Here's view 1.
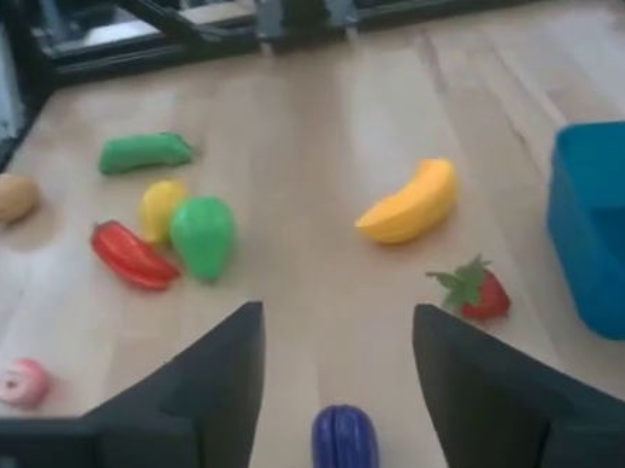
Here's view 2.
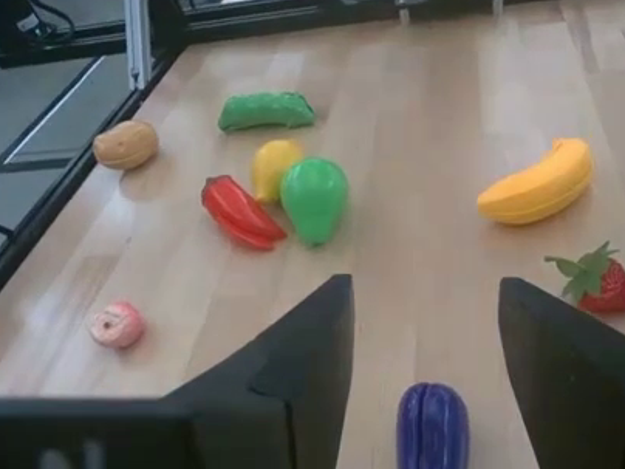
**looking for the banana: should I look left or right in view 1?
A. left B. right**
B

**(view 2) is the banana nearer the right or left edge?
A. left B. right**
B

